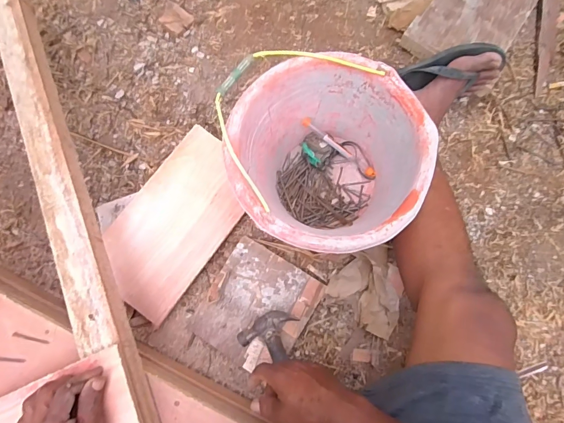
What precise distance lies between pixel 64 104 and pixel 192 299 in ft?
1.63

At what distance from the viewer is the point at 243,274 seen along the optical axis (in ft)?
2.19

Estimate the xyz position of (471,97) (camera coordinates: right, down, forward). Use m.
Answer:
(0.402, -0.241, 0.781)

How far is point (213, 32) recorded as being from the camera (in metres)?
0.83

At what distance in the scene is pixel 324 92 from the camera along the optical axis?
2.016ft

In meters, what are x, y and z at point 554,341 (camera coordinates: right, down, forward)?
(0.481, 0.229, 0.649)

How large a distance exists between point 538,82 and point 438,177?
0.42 m

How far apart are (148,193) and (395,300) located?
49.4cm

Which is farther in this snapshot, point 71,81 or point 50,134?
point 71,81

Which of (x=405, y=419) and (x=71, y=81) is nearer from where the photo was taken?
(x=405, y=419)

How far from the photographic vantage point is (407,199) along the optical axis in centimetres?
50.2

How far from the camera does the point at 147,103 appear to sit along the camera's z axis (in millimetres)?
778

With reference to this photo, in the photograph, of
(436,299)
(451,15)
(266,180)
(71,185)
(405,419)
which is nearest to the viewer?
(405,419)

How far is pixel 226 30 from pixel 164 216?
1.481 ft

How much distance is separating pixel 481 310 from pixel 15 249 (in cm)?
80.1

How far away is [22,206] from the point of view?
71.8cm

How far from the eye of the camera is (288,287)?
2.154 feet

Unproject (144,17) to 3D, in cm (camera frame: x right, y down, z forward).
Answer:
(-31.7, -44.6, 84.5)

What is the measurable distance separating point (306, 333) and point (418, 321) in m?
0.23

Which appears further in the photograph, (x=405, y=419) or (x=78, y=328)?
(x=78, y=328)

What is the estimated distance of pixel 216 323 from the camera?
0.65 meters

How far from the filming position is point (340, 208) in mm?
691

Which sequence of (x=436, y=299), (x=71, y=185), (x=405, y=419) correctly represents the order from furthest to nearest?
(x=71, y=185) → (x=436, y=299) → (x=405, y=419)
